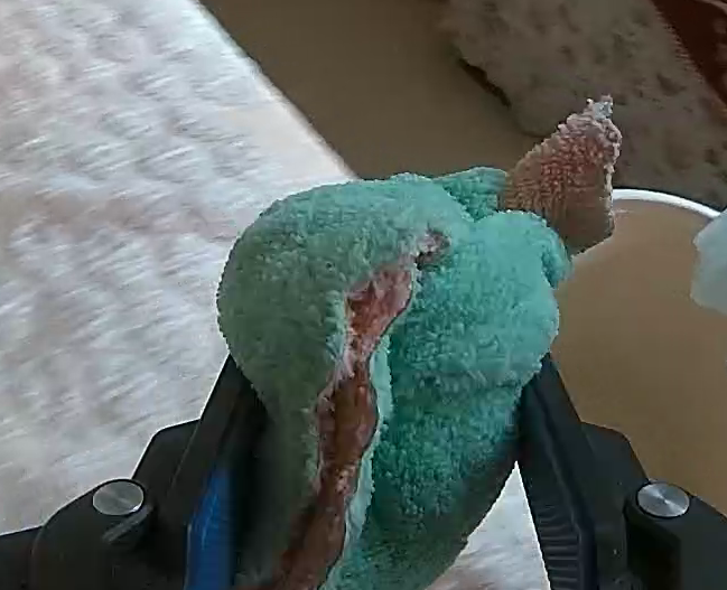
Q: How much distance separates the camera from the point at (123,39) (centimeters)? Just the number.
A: 38.6
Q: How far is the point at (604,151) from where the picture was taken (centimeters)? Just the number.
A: 12.4
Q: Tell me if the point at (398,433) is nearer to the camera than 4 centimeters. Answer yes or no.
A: no
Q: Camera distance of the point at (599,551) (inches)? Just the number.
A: 2.9
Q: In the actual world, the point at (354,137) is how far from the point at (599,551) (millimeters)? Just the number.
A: 969
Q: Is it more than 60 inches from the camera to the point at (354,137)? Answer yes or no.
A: no
